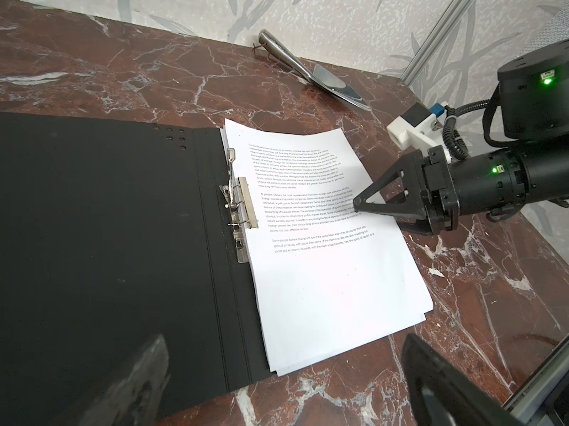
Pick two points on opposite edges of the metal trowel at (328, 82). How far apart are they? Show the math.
Real span ≈ 29.4 cm
Opposite edges: (259, 37), (371, 110)
Apparent span = √((371 − 259)² + (110 − 37)²) = 134 px
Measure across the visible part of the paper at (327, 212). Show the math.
Real span ≈ 32.0 cm
Opposite edges: (313, 135), (353, 347)
Apparent span = √((353 − 313)² + (347 − 135)²) = 216 px
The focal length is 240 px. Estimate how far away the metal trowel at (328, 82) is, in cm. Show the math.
Depth = focal length × real span / apparent span = 240 × 29.4 / 134 = 52.7 cm
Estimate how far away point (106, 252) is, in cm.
22.3
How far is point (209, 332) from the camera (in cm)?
21.7
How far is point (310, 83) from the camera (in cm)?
55.1
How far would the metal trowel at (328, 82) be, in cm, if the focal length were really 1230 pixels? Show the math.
Depth = focal length × real span / apparent span = 1230 × 29.4 / 134 = 269.9 cm
